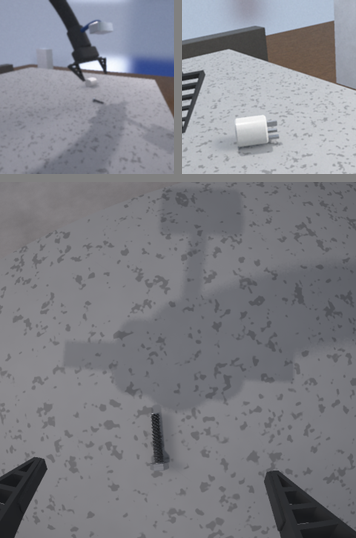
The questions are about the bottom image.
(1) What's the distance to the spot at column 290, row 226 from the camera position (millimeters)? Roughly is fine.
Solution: 257
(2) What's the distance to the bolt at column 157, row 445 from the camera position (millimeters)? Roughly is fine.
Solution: 212
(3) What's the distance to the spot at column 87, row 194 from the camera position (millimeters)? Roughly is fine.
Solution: 451
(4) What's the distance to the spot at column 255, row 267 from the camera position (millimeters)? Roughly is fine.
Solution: 248
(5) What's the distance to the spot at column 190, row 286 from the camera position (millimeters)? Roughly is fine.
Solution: 246
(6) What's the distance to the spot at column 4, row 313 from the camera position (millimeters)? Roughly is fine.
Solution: 250
